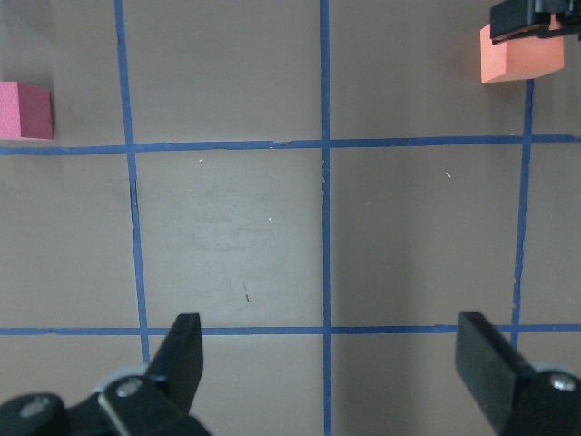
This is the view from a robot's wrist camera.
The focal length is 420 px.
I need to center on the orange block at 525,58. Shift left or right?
Hmm, right.
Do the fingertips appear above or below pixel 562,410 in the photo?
In the photo, the fingertips are above pixel 562,410.
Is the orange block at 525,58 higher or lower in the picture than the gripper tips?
In the picture, the orange block at 525,58 appears higher than the gripper tips.
